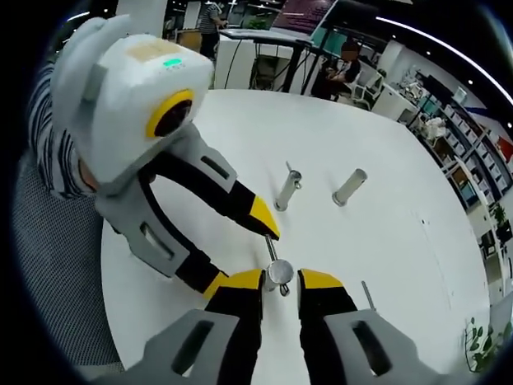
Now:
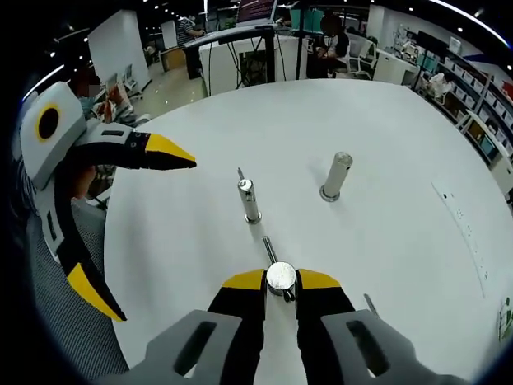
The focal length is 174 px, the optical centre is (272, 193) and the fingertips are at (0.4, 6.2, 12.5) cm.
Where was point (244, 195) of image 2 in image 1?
[291, 183]
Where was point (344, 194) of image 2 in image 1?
[350, 203]
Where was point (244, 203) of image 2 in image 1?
[285, 189]
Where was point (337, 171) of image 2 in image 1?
[353, 182]
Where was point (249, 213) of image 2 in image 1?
[280, 200]
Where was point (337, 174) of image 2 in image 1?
[351, 185]
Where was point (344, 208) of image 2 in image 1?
[349, 213]
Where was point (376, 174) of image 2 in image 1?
[373, 194]
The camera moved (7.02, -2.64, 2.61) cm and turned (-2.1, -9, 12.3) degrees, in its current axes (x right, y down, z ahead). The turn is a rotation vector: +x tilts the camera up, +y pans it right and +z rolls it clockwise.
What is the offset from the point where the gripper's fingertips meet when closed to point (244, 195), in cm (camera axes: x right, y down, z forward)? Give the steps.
Same point in image 1: (291, 183)
Lens distortion: small
Without the rotation = (291, 183) rotated by (2.1, 9, -12.3) degrees = (316, 169)
Shift in x = 316 − 244 = 72 px
Pixels from centre = 316 − 272 = 44 px
Depth = (focal length × move right − pixels from centre × move ahead) / shift = (174 × 7.02 − 44 × 2.61) / 72 = (1221.48 − 114.84) / 72 = 1106.64 / 72 = 15.4 cm
Right of the camera = (x − centre x) × depth / focal length = (244 − 272) × 15.4 / 174 = -2.5 cm
Down from the camera = (y − centre y) × depth / focal length = (195 − 193) × 15.4 / 174 = 0.2 cm
From the fingertips = (right, down, depth) − fingertips = (-2.5, 0.2, 15.4) − (0.4, 6.2, 12.5) = (-2.9, -6.0, 2.9) cm
Between the fingers? no
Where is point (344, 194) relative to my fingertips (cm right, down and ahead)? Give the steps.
Same point in image 1: (350, 203)
Lens distortion: small
Without the rotation = (350, 203) rotated by (2.1, 9, -12.3) degrees = (385, 176)
Shift in x = 385 − 344 = 41 px
Pixels from centre = 385 − 272 = 113 px
Depth = (focal length × move right − pixels from centre × move ahead) / shift = (174 × 7.02 − 113 × 2.61) / 41 = (1221.48 − 294.93) / 41 = 926.55 / 41 = 22.6 cm
Right of the camera ≈ 10.0 cm
Down from the camera ≈ 0.1 cm
From the fingertips = (right, down, depth) − fingertips = (10.0, 0.1, 22.6) − (0.4, 6.2, 12.5) = (9.6, -6.1, 10.1) cm
Between the fingers? no
